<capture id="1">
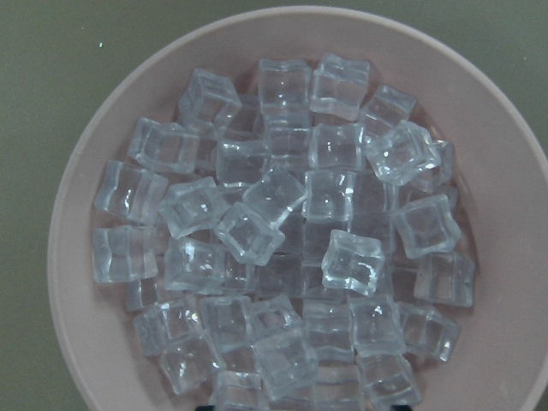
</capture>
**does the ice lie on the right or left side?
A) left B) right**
A) left

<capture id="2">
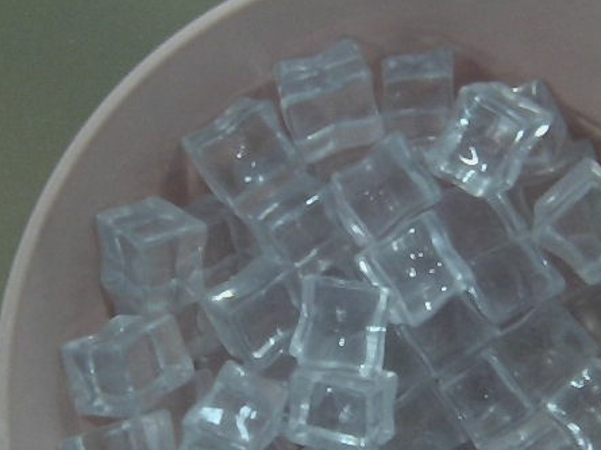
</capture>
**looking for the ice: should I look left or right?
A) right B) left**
B) left

